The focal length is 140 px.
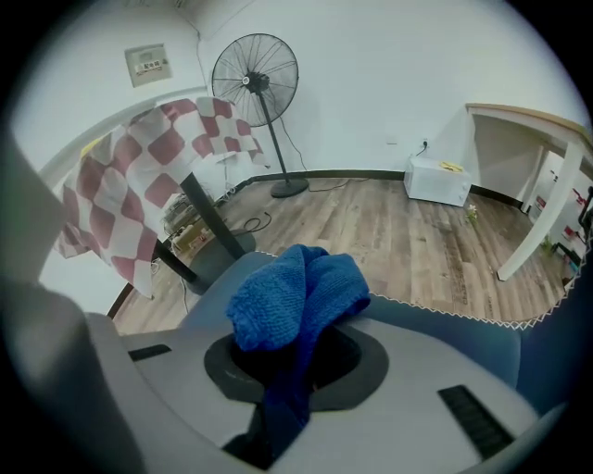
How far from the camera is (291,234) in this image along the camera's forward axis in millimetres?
908

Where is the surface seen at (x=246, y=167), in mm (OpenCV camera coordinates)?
(-795, -1035, 1856)

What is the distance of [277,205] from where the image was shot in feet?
4.08

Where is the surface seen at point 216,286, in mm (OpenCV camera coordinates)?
(-123, 71, 179)

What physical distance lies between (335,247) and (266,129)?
1.54 m

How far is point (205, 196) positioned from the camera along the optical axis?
21.44 inches

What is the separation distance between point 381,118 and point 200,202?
4.573ft

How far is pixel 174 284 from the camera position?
2.697 feet

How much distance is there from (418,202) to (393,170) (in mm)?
441

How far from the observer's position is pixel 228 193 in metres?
1.75

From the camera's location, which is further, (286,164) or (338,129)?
(286,164)

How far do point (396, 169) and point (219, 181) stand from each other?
6.657ft

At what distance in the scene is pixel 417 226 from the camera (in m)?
0.70

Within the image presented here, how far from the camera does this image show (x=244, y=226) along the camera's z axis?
3.716 feet

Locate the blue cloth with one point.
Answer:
[296,292]

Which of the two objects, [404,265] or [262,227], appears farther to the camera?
[262,227]

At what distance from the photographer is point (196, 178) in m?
1.36

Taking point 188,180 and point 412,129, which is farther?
point 412,129
